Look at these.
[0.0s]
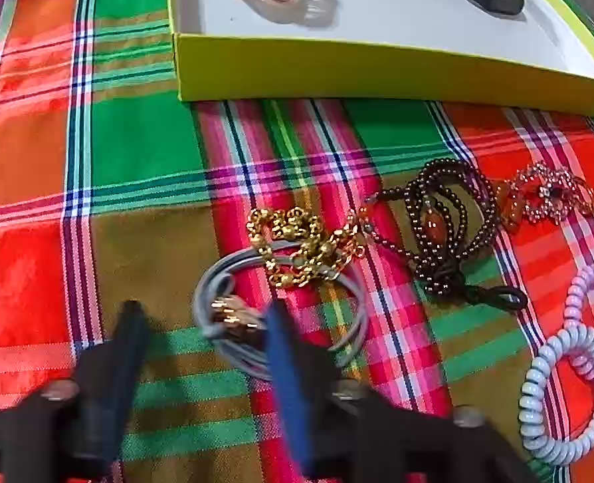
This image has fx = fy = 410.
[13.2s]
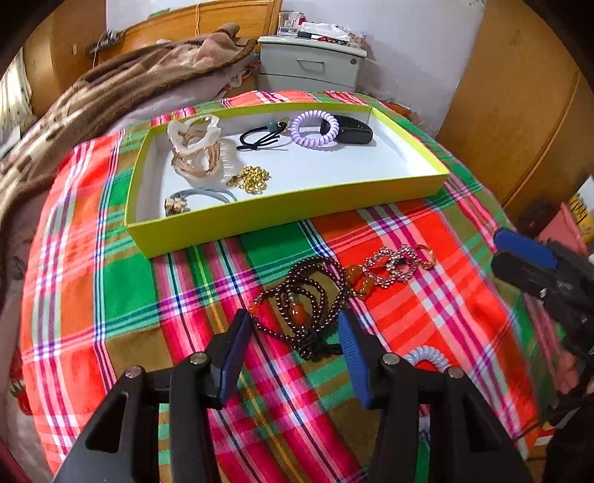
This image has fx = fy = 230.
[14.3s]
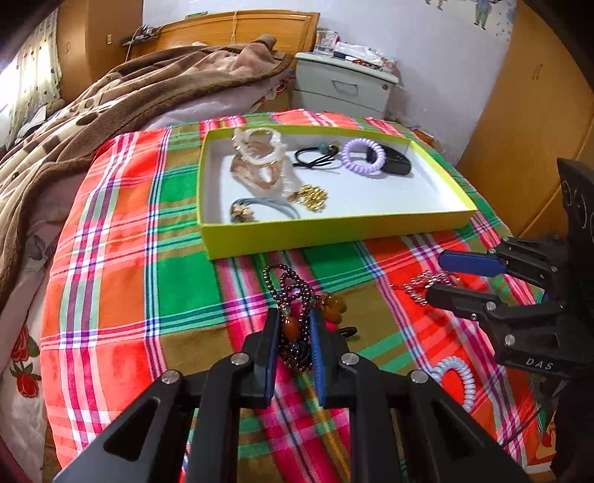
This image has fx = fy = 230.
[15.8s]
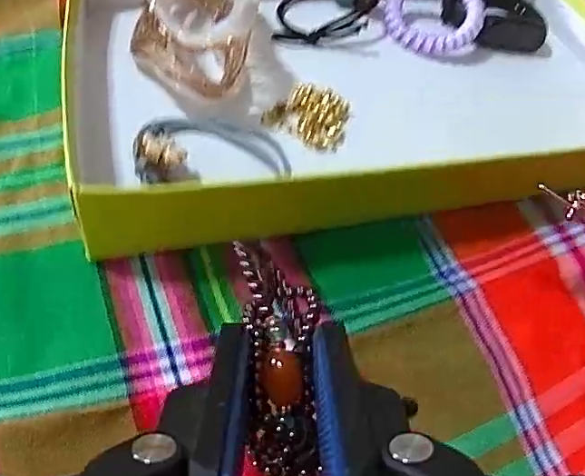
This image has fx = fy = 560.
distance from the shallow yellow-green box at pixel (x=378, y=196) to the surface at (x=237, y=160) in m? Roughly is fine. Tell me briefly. Estimated: 0.05m.
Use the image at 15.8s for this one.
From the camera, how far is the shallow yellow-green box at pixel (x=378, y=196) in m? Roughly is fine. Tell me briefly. The depth is 0.18m.
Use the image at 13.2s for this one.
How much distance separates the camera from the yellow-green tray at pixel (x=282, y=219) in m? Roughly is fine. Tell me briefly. About 0.15m from the camera.
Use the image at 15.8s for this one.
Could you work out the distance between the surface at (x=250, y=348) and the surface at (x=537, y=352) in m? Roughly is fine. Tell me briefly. roughly 0.11m
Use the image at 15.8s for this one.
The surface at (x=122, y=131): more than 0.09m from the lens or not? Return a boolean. true
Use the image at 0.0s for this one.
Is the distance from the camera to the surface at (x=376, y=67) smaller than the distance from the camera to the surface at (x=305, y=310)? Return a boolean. false
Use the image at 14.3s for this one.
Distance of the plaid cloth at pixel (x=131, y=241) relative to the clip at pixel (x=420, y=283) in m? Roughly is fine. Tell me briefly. Straight line: 0.24m.
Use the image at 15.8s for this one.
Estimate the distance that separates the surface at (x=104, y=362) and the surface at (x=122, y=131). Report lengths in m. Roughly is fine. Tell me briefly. Around 0.09m.
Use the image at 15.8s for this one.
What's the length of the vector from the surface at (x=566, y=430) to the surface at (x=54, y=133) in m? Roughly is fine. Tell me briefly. Somewhere around 0.21m.
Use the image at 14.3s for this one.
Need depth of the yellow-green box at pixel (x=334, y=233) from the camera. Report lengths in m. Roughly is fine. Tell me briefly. About 0.16m.
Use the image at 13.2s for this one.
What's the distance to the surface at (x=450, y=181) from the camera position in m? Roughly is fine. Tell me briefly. Approximately 0.23m.
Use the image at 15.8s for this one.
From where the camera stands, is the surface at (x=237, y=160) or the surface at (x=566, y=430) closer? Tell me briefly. The surface at (x=566, y=430) is closer to the camera.
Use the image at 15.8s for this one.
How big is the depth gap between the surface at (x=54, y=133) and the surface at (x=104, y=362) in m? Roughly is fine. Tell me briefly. 0.05m farther.
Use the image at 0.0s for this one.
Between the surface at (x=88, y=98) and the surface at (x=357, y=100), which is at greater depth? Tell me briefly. The surface at (x=357, y=100) is farther.
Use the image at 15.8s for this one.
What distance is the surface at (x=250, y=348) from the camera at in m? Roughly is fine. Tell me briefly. 0.12m or so.
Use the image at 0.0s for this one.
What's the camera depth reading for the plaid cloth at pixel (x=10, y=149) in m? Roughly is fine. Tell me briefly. Maybe 0.13m.
